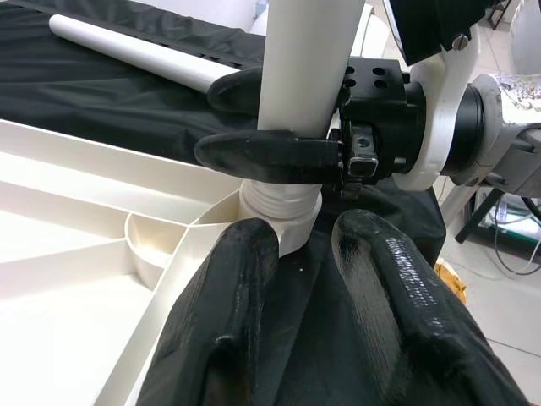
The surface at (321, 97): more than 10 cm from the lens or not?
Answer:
Yes
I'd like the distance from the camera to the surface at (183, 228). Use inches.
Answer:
7.0 in
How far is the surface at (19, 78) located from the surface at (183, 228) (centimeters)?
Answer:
25.7 cm
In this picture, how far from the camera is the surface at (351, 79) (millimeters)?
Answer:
161 mm
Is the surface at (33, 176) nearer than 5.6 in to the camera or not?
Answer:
No
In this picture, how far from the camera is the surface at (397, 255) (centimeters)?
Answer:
6.9 cm
